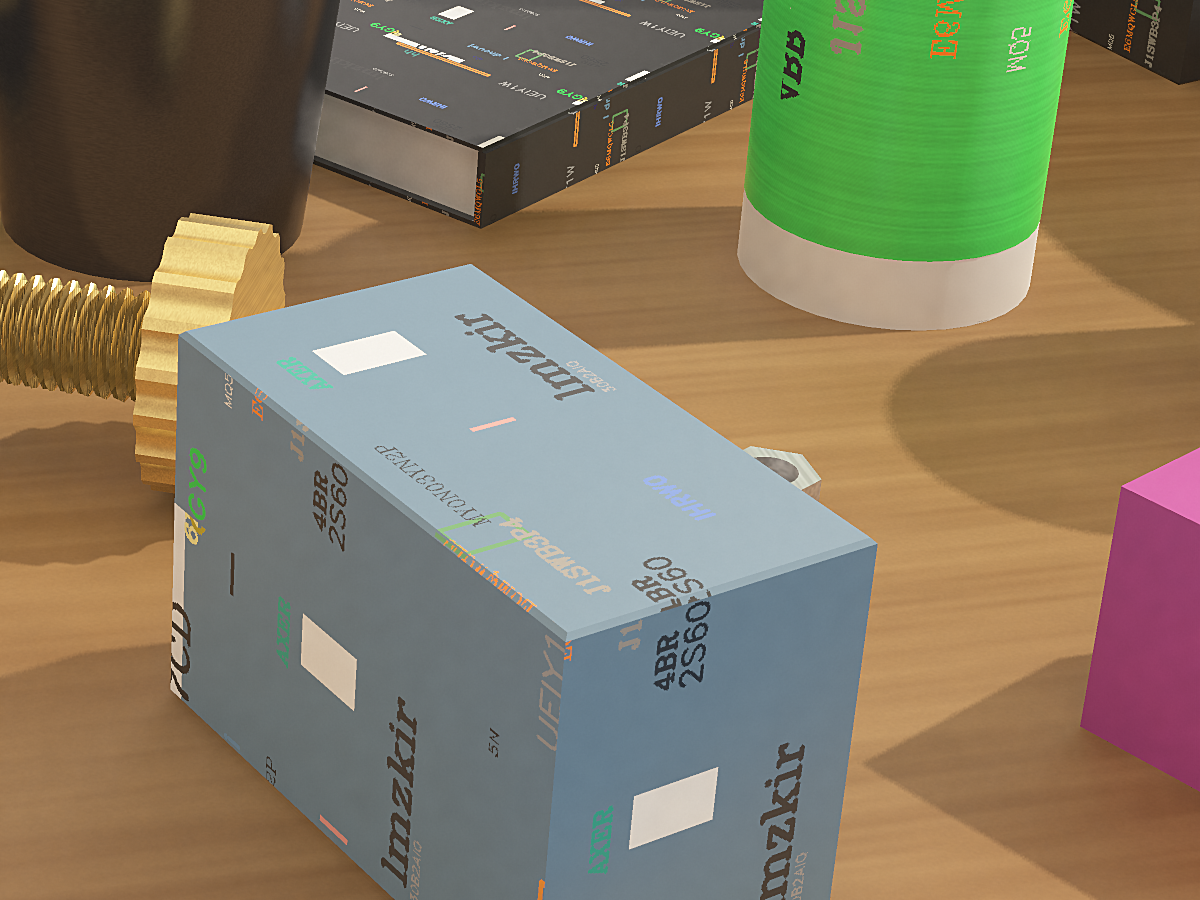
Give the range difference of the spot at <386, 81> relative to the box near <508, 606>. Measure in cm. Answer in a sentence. That's about 26.9 cm.
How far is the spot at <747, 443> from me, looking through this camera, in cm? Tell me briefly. Approximately 62.6 cm.
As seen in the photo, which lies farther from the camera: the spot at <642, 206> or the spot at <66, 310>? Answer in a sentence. I think the spot at <642, 206>.
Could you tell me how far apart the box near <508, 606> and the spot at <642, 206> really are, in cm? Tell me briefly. Somewhere around 27.7 cm.
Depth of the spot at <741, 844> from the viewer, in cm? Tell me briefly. Approximately 47.9 cm.
